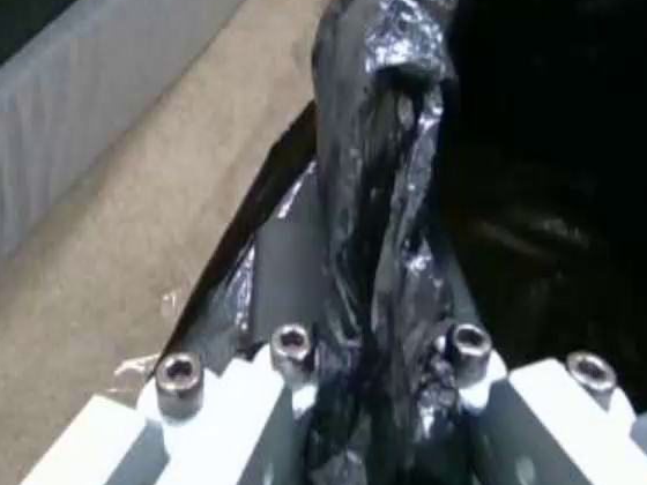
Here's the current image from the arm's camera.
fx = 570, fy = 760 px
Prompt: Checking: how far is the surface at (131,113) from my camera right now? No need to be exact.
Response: Approximately 77 centimeters.

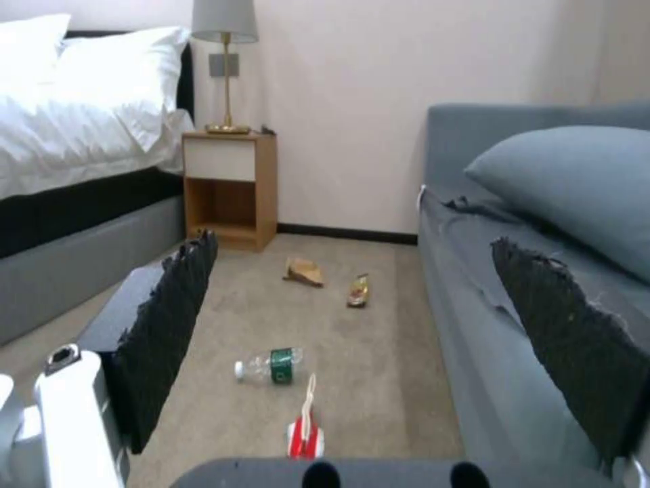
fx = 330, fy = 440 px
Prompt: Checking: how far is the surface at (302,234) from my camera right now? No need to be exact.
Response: Approximately 200 centimeters.

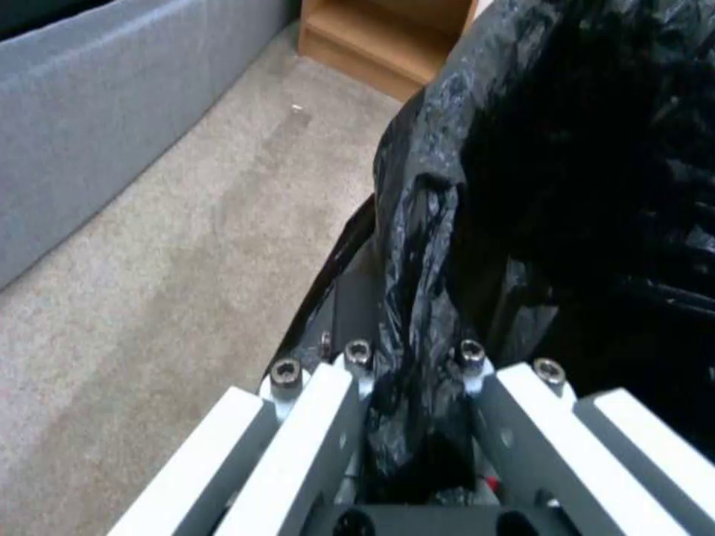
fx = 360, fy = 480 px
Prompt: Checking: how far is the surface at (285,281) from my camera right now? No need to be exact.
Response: Approximately 54 centimeters.

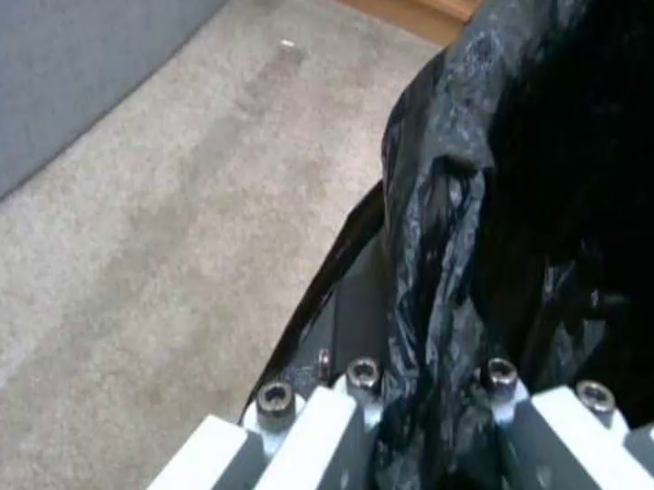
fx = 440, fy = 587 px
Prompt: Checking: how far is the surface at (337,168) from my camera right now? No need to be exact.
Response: Approximately 65 centimeters.

